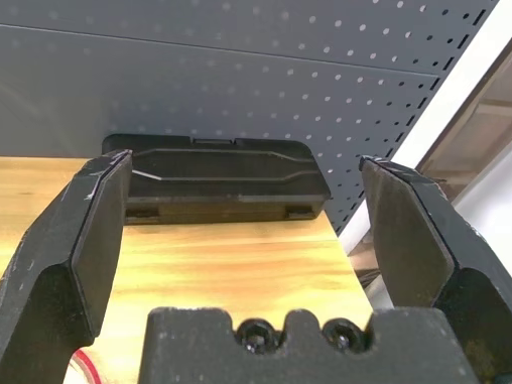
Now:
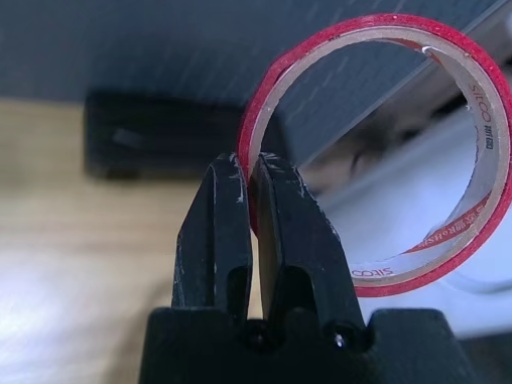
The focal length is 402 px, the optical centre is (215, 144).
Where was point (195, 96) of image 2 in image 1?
[214, 133]
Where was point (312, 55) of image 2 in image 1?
moved
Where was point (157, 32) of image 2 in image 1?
[163, 58]
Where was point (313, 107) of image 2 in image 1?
[343, 138]
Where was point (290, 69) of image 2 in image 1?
moved
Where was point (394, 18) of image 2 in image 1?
moved
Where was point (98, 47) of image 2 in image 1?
[109, 81]
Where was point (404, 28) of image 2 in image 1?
moved
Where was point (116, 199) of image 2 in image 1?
[137, 242]
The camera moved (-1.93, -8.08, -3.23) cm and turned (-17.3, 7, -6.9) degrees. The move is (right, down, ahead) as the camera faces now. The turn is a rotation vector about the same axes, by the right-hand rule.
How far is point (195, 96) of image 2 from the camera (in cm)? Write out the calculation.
Same point in image 1: (214, 133)
Lens distortion: small
With the camera's turn undone = (214, 133) rotated by (17.3, -7, 6.9) degrees = (172, 3)
Disparity in y = 3 − 96 = -93 px
Pixels from centre = 3 − 144 = -141 px
Depth = (focal length × move down − pixels from centre × move ahead) / disparity = (402 × (-8.08) − (-141) × (-3.23)) / (-93) = (-3248.16 − 455.43) / (-93) = -3703.59 / (-93) = 39.8 cm
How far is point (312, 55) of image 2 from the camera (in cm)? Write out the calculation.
Same point in image 1: it moved, so can't triangulate
Depth by eye ≈ 12.2 cm
